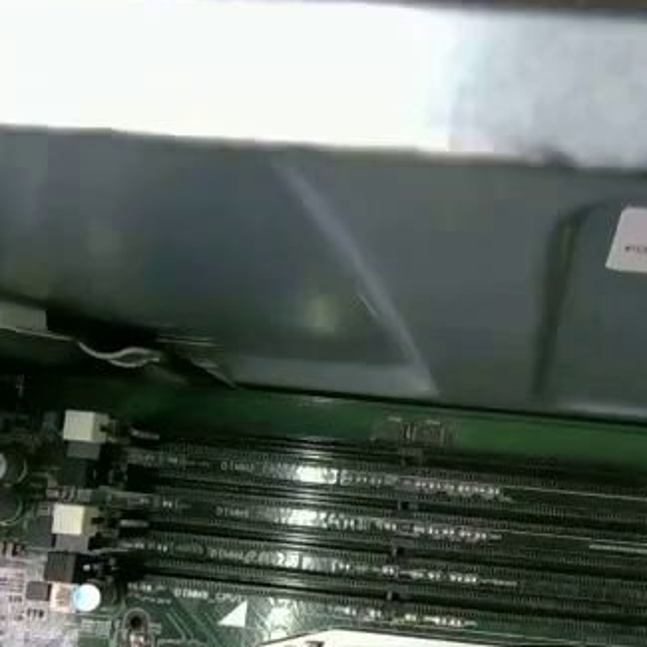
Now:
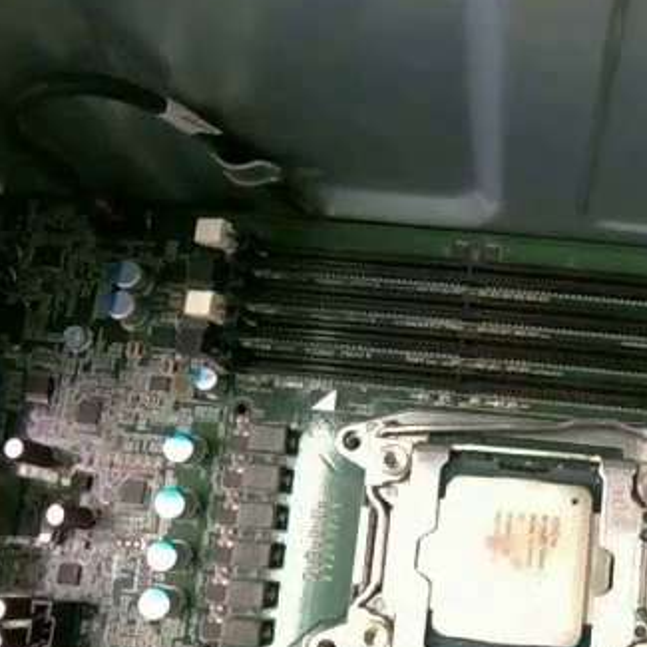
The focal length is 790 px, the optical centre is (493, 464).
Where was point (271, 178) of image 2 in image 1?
[152, 359]
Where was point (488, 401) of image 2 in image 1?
[428, 616]
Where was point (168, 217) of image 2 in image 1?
[43, 383]
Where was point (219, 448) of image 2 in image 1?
out of view
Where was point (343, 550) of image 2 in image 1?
out of view
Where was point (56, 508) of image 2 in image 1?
out of view
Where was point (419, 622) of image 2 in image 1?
out of view
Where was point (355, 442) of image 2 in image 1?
out of view
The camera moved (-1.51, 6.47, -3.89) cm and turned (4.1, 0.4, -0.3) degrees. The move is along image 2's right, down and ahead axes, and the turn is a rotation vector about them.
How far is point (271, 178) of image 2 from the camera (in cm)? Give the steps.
In image 1: (152, 359)
Lens distortion: small
Corrected for the turn = (152, 359) rotated by (-4.1, -0.4, 0.3) degrees = (148, 414)
Parallax in y = 414 - 178 = 236 px
Pixels from centre = 414 - 464 = -50 px
Depth = (focal length × move down - pixels from centre × move ahead) / parallax = (790 × 6.47 - (-50) × (-3.89)) / 236 = (5111.3 - 194.5) / 236 = 4916.8 / 236 = 20.8 cm
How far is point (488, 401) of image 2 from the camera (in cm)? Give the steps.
In image 1: (428, 616)
Lens distortion: small
Corrected for the turn = (428, 616) rotated by (-4.1, -0.4, 0.3) degrees = (420, 675)
Parallax in y = 675 - 401 = 274 px
Pixels from centre = 675 - 464 = 211 px
Depth = (focal length × move down - pixels from centre × move ahead) / parallax = (790 × 6.47 - 211 × (-3.89)) / 274 = (5111.3 - (-820.79)) / 274 = 5932.09 / 274 = 21.6 cm
